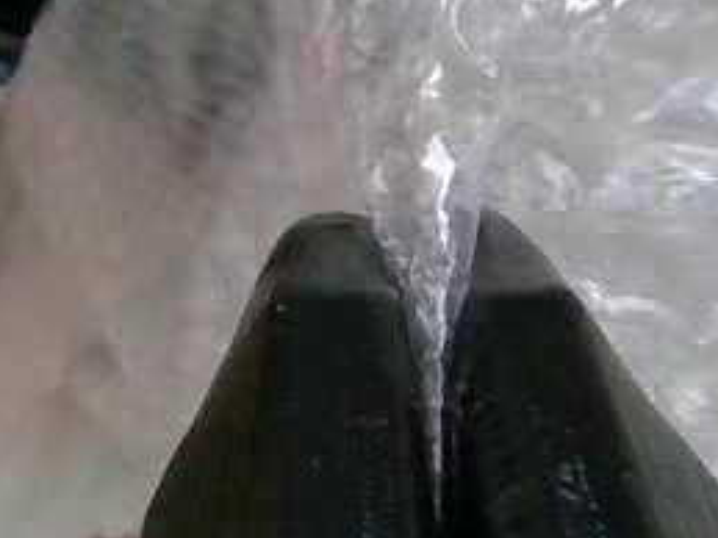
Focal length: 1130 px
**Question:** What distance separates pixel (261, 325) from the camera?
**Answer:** Maybe 0.071 m.

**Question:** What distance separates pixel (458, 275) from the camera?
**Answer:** Maybe 0.080 m.

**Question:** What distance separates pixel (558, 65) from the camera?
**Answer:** Maybe 0.114 m.

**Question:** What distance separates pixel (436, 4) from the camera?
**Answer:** Maybe 0.107 m.

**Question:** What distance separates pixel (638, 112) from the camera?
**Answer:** Maybe 0.119 m.

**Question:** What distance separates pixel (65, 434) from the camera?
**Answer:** Maybe 0.812 m.

